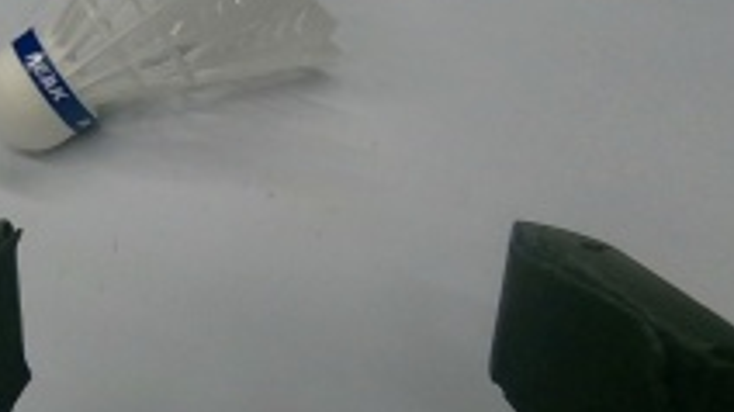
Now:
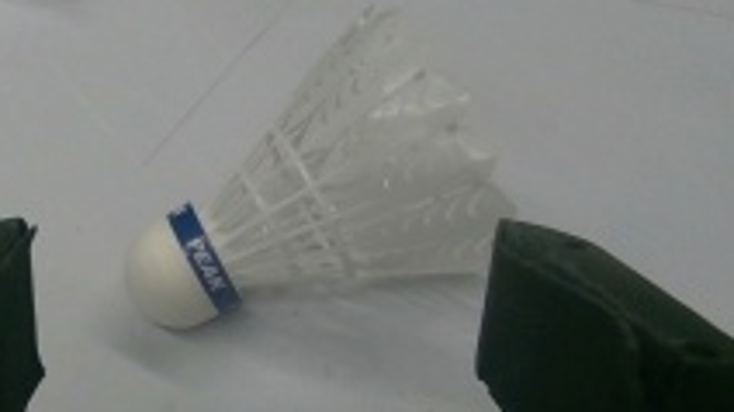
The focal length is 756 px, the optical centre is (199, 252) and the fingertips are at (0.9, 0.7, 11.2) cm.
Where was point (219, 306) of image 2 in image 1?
[71, 123]
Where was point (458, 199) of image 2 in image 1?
out of view
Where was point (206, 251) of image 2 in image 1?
[42, 62]
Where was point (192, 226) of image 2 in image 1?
[31, 45]
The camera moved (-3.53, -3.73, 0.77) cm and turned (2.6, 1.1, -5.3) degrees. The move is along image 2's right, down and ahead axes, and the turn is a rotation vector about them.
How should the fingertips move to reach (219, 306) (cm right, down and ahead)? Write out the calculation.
Same point in image 1: (71, 123)
Lens distortion: small
Without the rotation = (71, 123) rotated by (-2.6, -1.1, 5.3) degrees = (68, 146)
Shift in y = 146 − 306 = -160 px
Pixels from centre = 146 − 252 = -106 px
Depth = (focal length × move down − pixels from centre × move ahead) ÷ shift = (756 × (-3.73) − (-106) × 0.77) ÷ (-160) = (-2819.88 − (-81.62)) ÷ (-160) = -2738.26 ÷ (-160) = 17.1 cm
Right of the camera = (x − centre x) × depth ÷ focal length = (219 − 199) × 17.1 ÷ 756 = 0.5 cm
Down from the camera = (y − centre y) × depth ÷ focal length = (306 − 252) × 17.1 ÷ 756 = 1.2 cm
Offset = (right, down, depth) − fingertips = (0.5, 1.2, 17.1) − (0.9, 0.7, 11.2) = (-0.4, 0.5, 5.9) cm
Between the fingers? no
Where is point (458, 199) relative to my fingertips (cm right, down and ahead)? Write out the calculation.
Same point in image 1: out of view, so can't triangulate
Estimated depth ≈ 14.5 cm
Right of the camera = (x − centre x) × depth ÷ focal length = (458 − 199) × 14.5 ÷ 756 = 5.0 cm
Down from the camera = (y − centre y) × depth ÷ focal length = (199 − 252) × 14.5 ÷ 756 = -1.0 cm
Offset = (right, down, depth) − fingertips = (5.0, -1.0, 14.5) − (0.9, 0.7, 11.2) = (4.1, -1.7, 3.3) cm
Between the fingers? no
